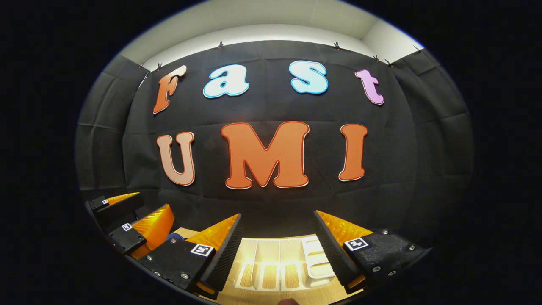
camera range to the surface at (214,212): 60 cm
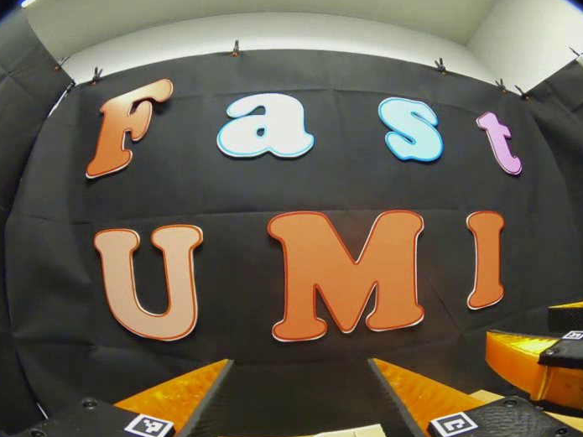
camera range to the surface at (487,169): 69 cm
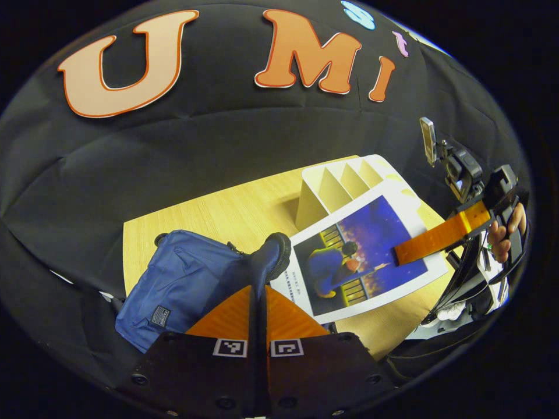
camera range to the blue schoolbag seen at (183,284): 27 cm
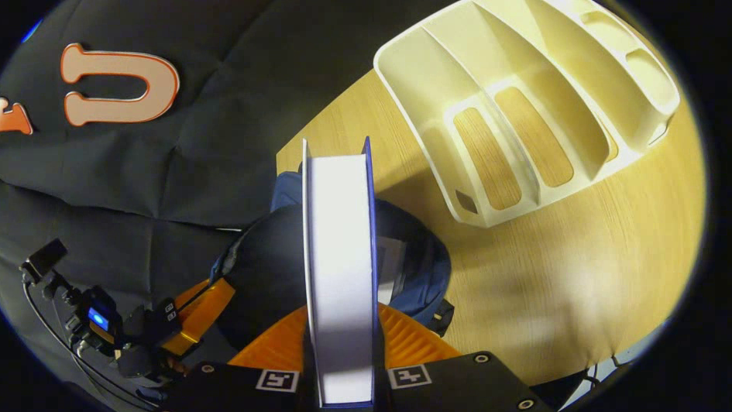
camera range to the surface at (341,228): 13 cm
